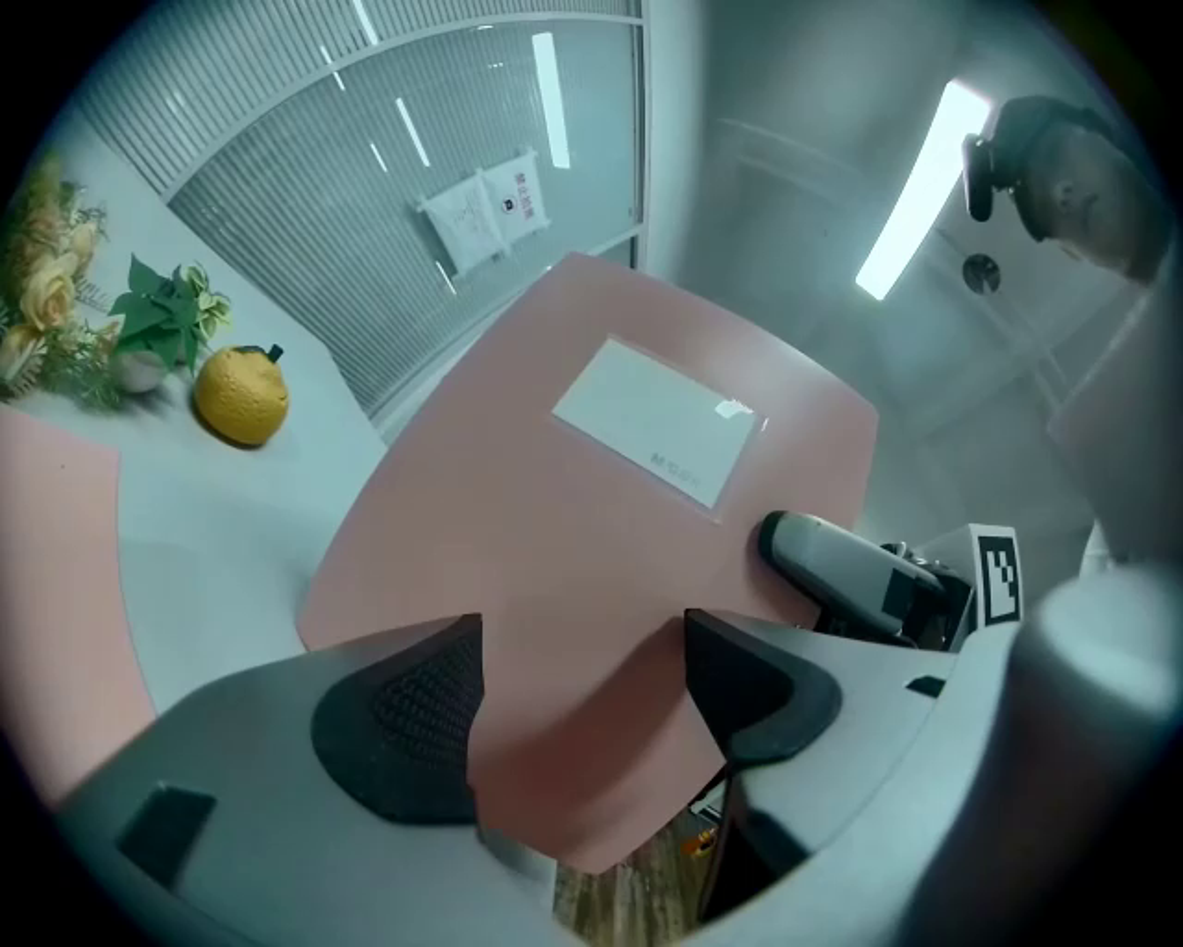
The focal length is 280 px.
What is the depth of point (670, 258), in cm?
169.1
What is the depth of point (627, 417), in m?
0.125
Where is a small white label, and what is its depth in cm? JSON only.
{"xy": [642, 409], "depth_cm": 12.6}
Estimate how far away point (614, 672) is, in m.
0.090
